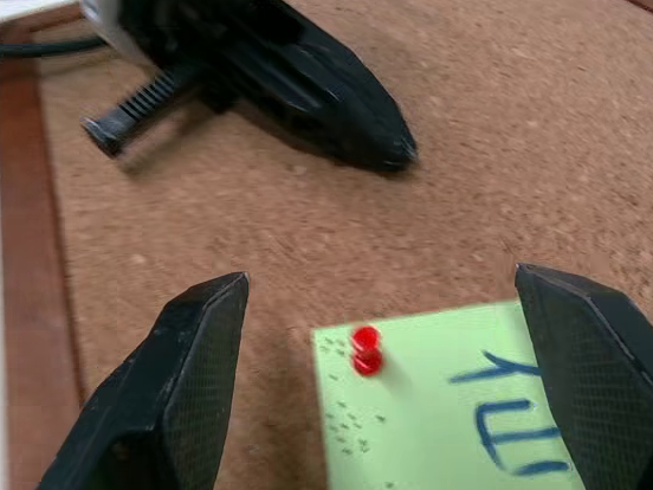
Roughly how far is the red pushpin @ (367, 350) from the point at (485, 131) in the actual scene?
about 9.8 cm

Roughly how far is the point at (286, 437) from the point at (62, 262) in the actual scene?
about 8.6 cm

Roughly how far is the point at (647, 7) from the point at (495, 111) in the actual scene?
about 10.9 cm

Roughly how far is the point at (283, 326) from the point at (512, 290) in the actual scene?
about 6.3 cm

Where along the depth axis is the point at (647, 7), counting from the camera?
about 20.4 cm

Tell me the distance from the viewpoint to the red pushpin @ (367, 350).
about 10.5 cm

